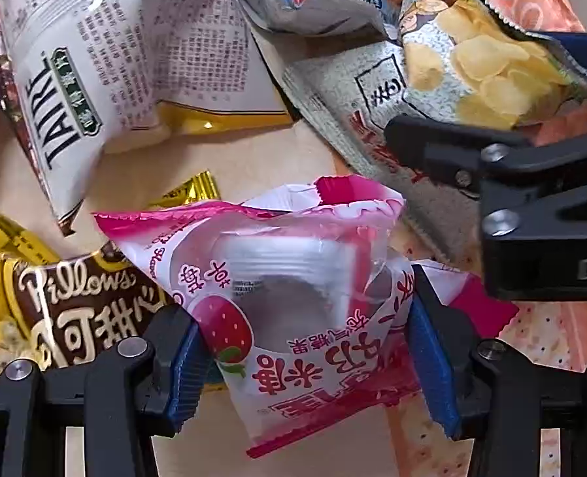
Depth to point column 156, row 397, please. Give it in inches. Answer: Point column 156, row 397 is at a depth of 2.8 inches.
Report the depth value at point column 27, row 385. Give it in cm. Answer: The estimated depth of point column 27, row 385 from the camera is 6.5 centimeters.
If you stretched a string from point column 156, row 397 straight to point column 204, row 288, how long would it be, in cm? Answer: As the crow flies, point column 156, row 397 to point column 204, row 288 is 2.8 centimeters.
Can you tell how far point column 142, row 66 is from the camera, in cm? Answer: Point column 142, row 66 is at a depth of 12.3 centimeters.
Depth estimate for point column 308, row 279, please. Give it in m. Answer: The distance between the lens and point column 308, row 279 is 0.088 meters.
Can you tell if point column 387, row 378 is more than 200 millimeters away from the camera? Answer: no
